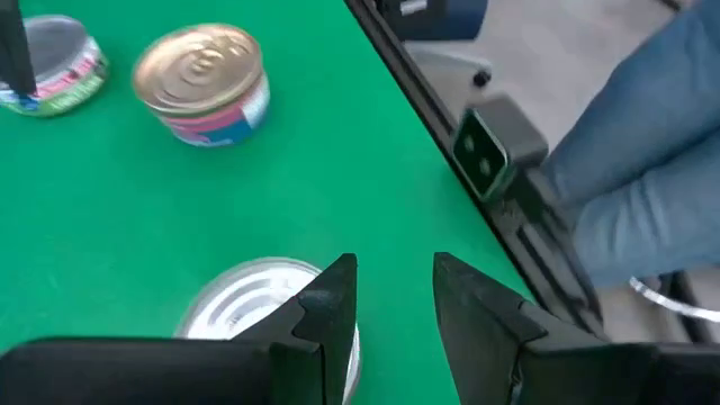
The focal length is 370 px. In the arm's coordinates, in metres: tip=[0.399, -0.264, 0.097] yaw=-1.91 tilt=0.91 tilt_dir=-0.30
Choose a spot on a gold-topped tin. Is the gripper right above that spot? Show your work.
Gold-topped tin: pixel (204, 81)
Where the gripper would land: (391, 340)
Offset right in the image ≈ -0.117 m
Offset up in the image ≈ 0.151 m
Image right, in the arm's axes = (cos(yaw), sin(yaw)) = (cos(-1.91), sin(-1.91)) = (-0.333, -0.943)
Image up, in the arm's axes = (-sin(yaw), cos(yaw)) = (0.943, -0.333)
Move = offset right × image right + offset up × image up = -0.117 × (-0.333, -0.943) + 0.151 × (0.943, -0.333) = (0.181, 0.060) m
Target = tip + move = (0.399, -0.264) + (0.181, 0.060) = (0.580, -0.204) m
Distance to move = √(0.181² + 0.060²) = 0.191 m
Lined up (within 0.02 m)? 0.191 ≥ 0.02, so no
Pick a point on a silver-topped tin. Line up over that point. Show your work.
Silver-topped tin: pixel (253, 309)
Where the gripper would land: (391, 340)
Offset right in the image ≈ -0.065 m
Offset up in the image ≈ 0.007 m
Image right, in the arm's axes = (cos(yaw), sin(yaw)) = (cos(-1.91), sin(-1.91)) = (-0.333, -0.943)
Image up, in the arm's axes = (-sin(yaw), cos(yaw)) = (0.943, -0.333)
Move = offset right × image right + offset up × image up = -0.065 × (-0.333, -0.943) + 0.007 × (0.943, -0.333) = (0.028, 0.059) m
Target = tip + move = (0.399, -0.264) + (0.028, 0.059) = (0.427, -0.205) m
Distance to move = √(0.028² + 0.059²) = 0.065 m
Lined up already (within 0.02 m)? 0.065 ≥ 0.02, so no
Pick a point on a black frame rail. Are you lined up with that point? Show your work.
Black frame rail: pixel (430, 114)
Where the gripper would land: (391, 340)
Offset right in the image ≈ 0.034 m
Offset up in the image ≈ 0.155 m
Image right, in the arm's axes = (cos(yaw), sin(yaw)) = (cos(-1.91), sin(-1.91)) = (-0.333, -0.943)
Image up, in the arm's axes = (-sin(yaw), cos(yaw)) = (0.943, -0.333)
Move = offset right × image right + offset up × image up = 0.034 × (-0.333, -0.943) + 0.155 × (0.943, -0.333) = (0.135, -0.084) m
Target = tip + move = (0.399, -0.264) + (0.135, -0.084) = (0.534, -0.348) m
Distance to move = √(0.135² + (-0.084)²) = 0.159 m
Lined up (within 0.02 m)? 0.159 ≥ 0.02, so no
